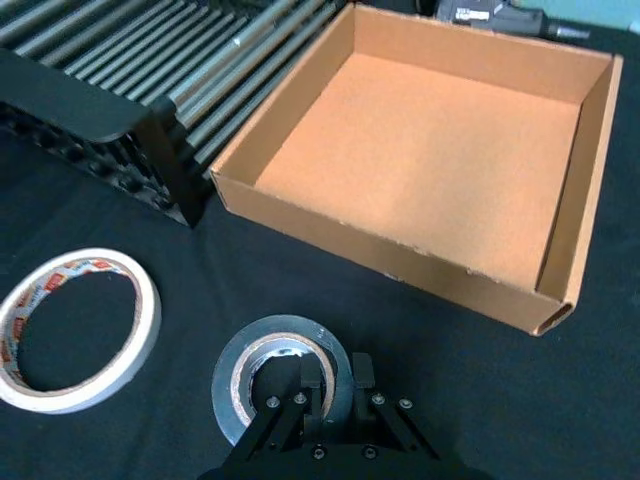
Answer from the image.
Compare the white tape at x=75, y=330 with the silver tape at x=261, y=345: which one is closer to the camera? silver tape
Width across the brown box, please. Give it in metres. Just the number. 0.206
